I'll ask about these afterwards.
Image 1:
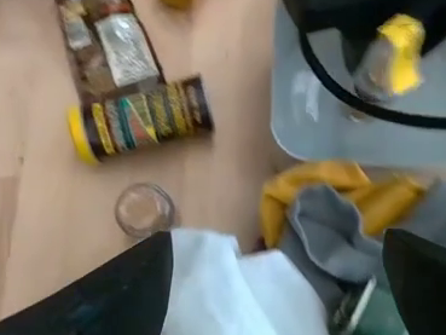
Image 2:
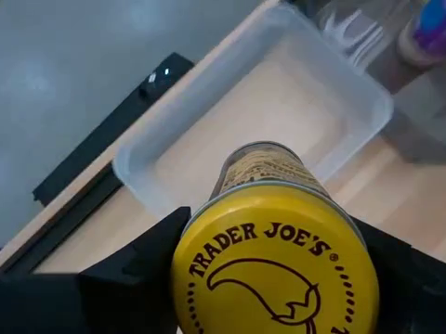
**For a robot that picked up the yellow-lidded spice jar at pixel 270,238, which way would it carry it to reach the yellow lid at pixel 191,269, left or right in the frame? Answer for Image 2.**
left

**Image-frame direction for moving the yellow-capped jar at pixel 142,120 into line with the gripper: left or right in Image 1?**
right

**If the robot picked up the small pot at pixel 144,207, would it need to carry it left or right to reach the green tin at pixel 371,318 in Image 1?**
right

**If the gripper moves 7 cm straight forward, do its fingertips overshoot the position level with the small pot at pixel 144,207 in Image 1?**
no

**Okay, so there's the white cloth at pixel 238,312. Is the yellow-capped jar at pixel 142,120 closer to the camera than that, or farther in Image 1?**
farther

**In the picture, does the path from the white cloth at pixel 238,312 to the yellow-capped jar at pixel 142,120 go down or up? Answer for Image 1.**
up

